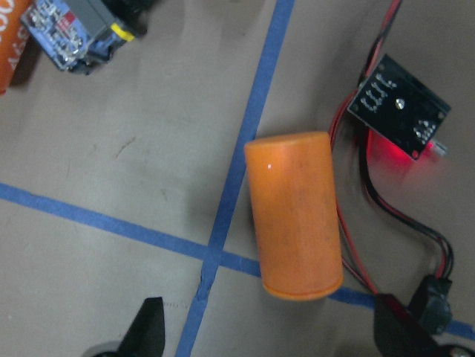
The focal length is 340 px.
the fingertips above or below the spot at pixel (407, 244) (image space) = below
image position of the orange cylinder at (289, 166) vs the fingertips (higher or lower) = higher
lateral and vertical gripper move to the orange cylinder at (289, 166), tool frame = 1 cm right, 6 cm up
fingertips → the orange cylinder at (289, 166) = 7 cm
